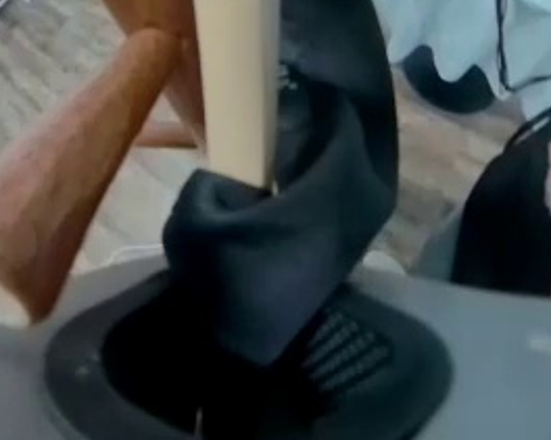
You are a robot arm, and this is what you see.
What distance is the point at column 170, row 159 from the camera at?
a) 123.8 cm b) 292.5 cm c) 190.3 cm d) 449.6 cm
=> a
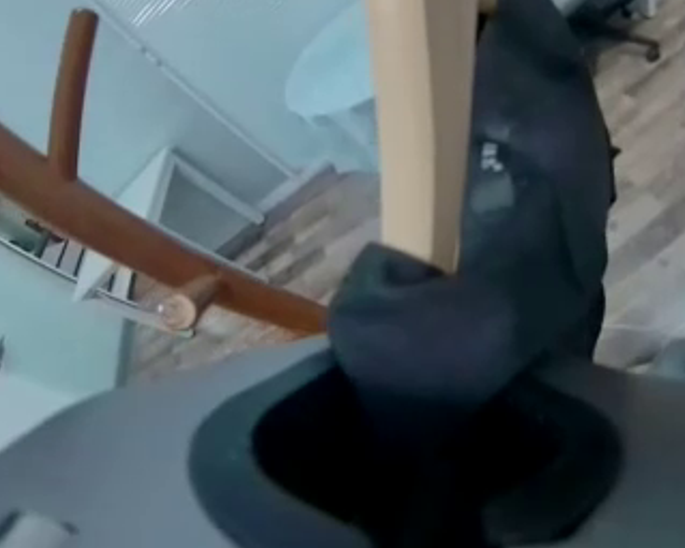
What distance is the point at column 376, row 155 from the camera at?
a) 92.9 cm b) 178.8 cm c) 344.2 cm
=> a
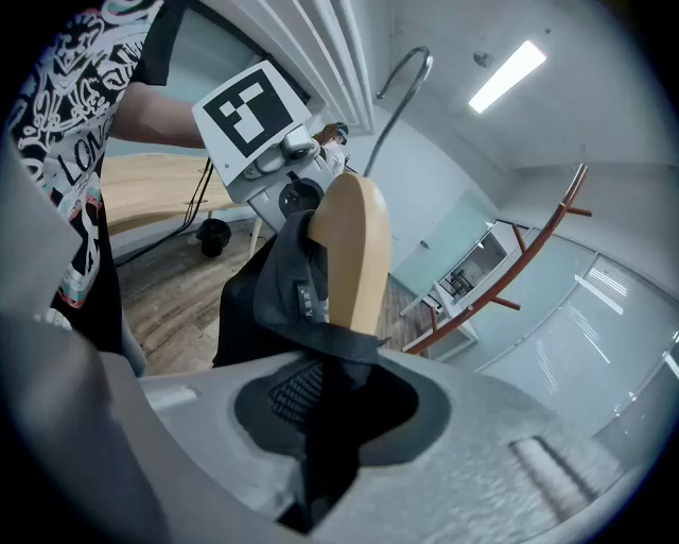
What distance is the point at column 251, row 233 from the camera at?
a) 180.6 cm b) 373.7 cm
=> a
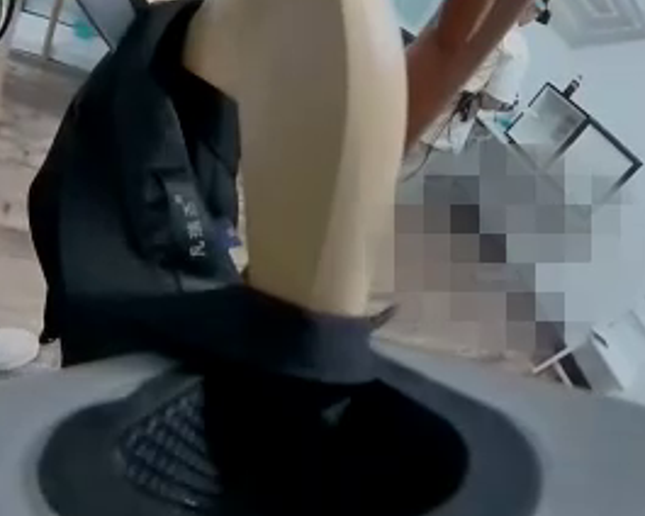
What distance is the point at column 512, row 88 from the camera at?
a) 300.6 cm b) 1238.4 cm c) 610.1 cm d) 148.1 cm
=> d
